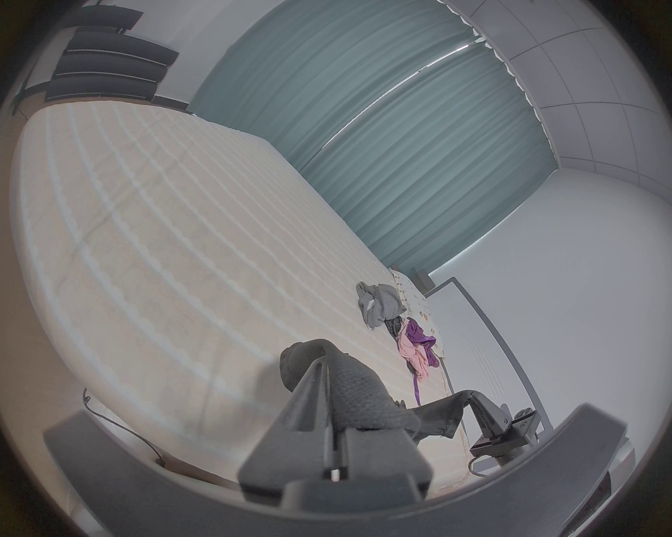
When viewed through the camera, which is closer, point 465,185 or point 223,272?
point 223,272

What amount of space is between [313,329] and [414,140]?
1.72 metres

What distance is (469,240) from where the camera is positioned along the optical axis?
1.66 meters

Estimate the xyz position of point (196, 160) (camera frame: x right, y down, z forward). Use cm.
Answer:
(-39.3, -30.6, 38.7)

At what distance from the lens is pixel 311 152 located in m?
1.45

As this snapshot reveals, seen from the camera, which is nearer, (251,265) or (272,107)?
(251,265)

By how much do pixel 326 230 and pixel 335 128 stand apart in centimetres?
111.1

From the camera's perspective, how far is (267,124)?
1343 millimetres

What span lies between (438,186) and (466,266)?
81.5cm

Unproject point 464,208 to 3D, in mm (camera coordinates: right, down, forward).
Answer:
(1284, -601, 1516)

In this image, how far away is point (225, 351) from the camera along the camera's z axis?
0.22 meters

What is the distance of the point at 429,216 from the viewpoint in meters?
1.60

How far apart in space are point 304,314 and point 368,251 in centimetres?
106.0

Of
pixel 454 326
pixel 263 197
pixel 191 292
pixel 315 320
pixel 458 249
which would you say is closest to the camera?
pixel 191 292

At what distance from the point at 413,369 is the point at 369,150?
1.63 metres

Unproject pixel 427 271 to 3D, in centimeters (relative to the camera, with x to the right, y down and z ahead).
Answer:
(102.2, 2.8, 188.7)

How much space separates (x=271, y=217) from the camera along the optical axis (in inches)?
21.28

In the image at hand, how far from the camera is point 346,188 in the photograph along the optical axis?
5.172 ft

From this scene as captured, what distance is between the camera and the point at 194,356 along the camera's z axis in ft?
0.59

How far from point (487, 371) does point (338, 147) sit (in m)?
1.99

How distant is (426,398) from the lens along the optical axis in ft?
1.96

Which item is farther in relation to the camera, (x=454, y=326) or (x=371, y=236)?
(x=371, y=236)

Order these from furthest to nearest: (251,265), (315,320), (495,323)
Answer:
(495,323), (315,320), (251,265)
